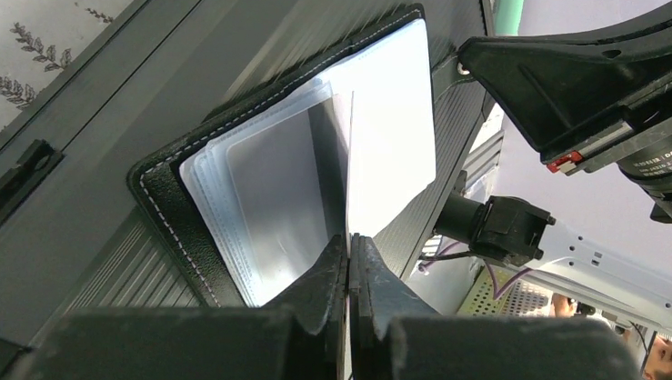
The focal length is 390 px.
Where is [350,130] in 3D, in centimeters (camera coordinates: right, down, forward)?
(0.6, -2.5, 16.4)

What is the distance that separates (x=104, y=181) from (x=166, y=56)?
5.0cm

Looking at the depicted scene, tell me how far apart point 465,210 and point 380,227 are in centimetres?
35.1

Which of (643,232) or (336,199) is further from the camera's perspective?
(643,232)

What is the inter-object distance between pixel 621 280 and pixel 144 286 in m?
0.51

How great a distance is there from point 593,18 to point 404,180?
2.090ft

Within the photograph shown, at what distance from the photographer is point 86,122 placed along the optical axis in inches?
5.23

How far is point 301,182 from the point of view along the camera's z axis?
149 mm

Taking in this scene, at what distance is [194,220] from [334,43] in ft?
0.29

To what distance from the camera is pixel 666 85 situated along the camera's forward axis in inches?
7.23

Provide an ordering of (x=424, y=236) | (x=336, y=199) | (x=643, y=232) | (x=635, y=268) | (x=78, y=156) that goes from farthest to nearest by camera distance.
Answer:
(x=643, y=232) > (x=635, y=268) > (x=424, y=236) > (x=336, y=199) > (x=78, y=156)

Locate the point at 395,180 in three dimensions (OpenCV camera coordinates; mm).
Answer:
(31, -5, 205)

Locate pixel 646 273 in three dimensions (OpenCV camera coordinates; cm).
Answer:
(36.4, 9.7, 43.2)

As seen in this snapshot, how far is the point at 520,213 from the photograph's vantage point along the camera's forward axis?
0.48 metres

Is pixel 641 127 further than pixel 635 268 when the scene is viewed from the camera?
No

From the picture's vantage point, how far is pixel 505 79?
0.23 meters

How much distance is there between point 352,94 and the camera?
160 millimetres

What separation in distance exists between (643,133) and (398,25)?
0.463ft

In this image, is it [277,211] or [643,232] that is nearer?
[277,211]

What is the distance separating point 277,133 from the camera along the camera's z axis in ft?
0.44

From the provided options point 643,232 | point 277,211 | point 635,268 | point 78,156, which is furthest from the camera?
point 643,232

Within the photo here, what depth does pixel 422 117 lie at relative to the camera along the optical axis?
0.21 metres

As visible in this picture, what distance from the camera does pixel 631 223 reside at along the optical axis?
69.6 centimetres
